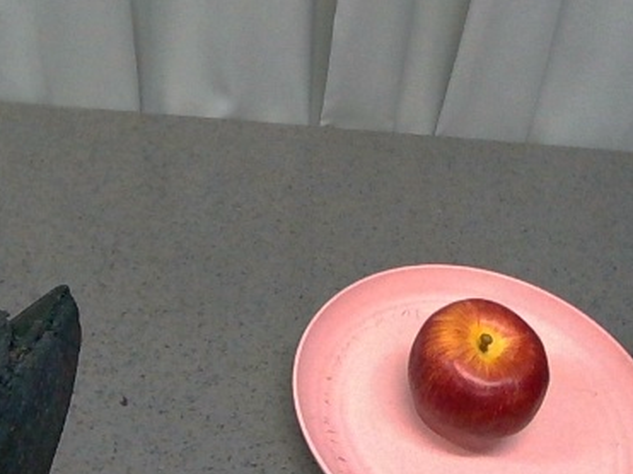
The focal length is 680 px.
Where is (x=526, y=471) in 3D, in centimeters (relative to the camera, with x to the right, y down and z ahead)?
(12.2, 13.6, 41.1)

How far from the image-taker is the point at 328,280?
54.1cm

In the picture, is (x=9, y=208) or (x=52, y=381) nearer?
(x=52, y=381)

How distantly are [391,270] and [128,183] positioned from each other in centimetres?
25.8

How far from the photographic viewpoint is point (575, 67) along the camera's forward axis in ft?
2.297

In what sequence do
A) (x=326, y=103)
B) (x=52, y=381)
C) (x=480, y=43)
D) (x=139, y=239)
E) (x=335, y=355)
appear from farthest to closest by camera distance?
(x=326, y=103)
(x=480, y=43)
(x=139, y=239)
(x=335, y=355)
(x=52, y=381)

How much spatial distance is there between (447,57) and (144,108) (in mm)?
338

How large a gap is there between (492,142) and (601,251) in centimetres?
18.9

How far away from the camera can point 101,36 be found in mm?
698

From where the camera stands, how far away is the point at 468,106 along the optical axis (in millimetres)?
721

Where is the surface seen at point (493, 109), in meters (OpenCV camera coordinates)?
(0.189, -0.136, 0.724)

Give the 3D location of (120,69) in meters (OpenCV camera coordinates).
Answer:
(-0.213, -0.182, 0.720)

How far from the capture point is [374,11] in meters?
0.660

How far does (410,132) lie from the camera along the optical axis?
0.753 meters

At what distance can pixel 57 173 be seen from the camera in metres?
0.635

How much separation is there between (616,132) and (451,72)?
7.66 inches

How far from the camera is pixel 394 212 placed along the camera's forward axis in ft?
2.043

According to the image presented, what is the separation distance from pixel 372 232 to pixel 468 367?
0.228m

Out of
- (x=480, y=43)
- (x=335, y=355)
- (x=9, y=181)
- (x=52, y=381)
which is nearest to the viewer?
(x=52, y=381)

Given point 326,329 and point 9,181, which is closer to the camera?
point 326,329

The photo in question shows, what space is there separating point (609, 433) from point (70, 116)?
1.939 feet

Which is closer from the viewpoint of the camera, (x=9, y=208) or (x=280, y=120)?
(x=9, y=208)

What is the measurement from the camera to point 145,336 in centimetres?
48.0
